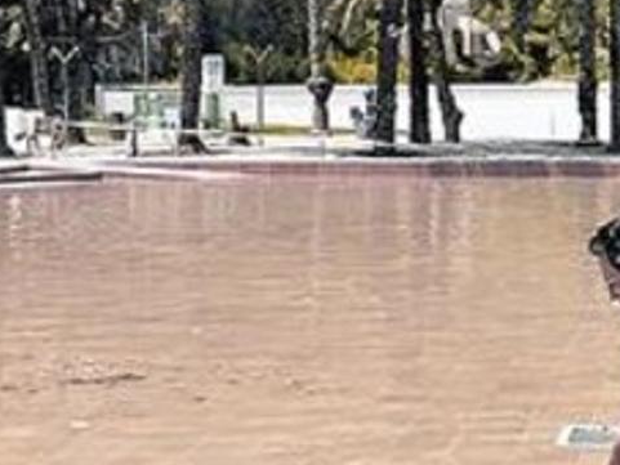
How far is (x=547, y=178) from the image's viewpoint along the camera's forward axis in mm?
32912

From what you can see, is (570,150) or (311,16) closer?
(570,150)

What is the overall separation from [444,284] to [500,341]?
3718 millimetres

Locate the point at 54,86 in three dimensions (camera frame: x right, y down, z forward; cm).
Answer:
(-728, -416, 5987)

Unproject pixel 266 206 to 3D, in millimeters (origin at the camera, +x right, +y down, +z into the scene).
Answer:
(-574, -337, 27523)

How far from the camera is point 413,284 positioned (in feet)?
57.6

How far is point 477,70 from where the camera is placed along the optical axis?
65.2 m

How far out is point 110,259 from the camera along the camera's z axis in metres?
20.3

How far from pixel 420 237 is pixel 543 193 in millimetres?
7509

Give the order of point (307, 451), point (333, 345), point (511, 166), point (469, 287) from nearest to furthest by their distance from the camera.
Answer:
point (307, 451), point (333, 345), point (469, 287), point (511, 166)

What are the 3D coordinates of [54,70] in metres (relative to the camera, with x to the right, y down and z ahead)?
(-7.33, -4.67, 60.27)

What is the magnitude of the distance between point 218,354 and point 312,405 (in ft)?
6.94

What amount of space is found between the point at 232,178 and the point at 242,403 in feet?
75.6

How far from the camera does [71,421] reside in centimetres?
1089

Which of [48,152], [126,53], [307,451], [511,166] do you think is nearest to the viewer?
[307,451]

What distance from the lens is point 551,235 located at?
73.3 feet

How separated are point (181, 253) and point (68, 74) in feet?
119

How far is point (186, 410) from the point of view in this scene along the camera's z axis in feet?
36.8

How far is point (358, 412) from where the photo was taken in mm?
11094

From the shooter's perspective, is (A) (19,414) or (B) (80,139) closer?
(A) (19,414)

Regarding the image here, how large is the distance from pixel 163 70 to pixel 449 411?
5983 centimetres

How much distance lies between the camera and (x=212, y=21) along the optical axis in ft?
231
